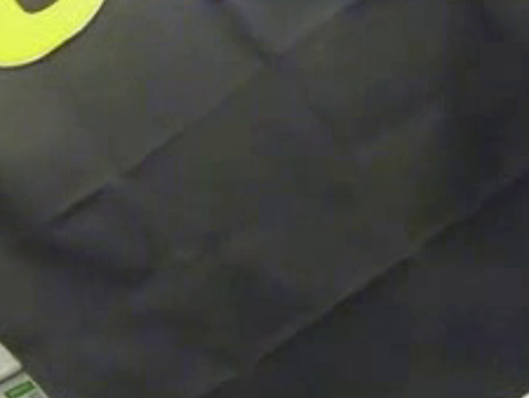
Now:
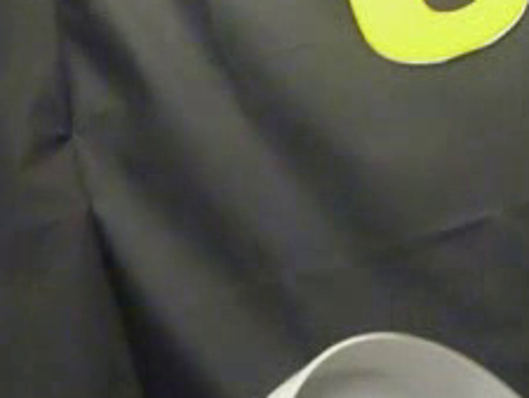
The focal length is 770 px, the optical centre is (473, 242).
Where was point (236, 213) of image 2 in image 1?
out of view
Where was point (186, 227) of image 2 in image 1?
out of view
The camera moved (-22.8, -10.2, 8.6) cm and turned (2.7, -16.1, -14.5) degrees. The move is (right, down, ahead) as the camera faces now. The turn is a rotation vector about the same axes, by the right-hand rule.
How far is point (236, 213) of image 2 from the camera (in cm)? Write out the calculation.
In image 1: out of view, so can't triangulate
Depth by eye ≈ 106.9 cm
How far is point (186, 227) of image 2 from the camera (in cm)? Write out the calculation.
In image 1: out of view, so can't triangulate
Depth by eye ≈ 108.4 cm
